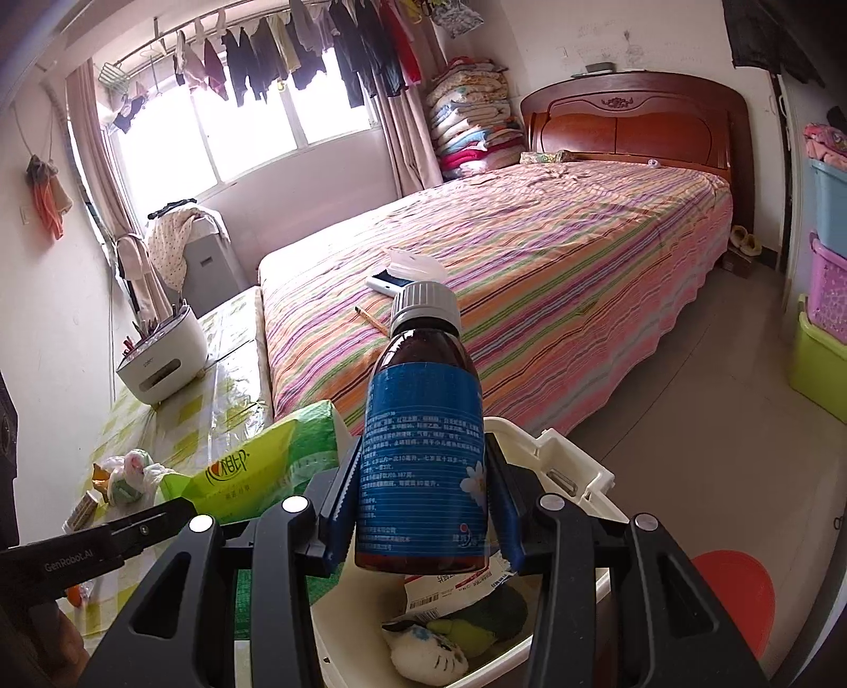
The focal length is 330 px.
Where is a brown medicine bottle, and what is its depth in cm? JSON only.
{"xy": [422, 522], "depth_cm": 7.9}
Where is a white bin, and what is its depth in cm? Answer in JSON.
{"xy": [348, 617], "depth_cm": 20.0}
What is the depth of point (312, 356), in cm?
44.7
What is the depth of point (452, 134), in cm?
220.2
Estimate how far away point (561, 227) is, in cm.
60.5
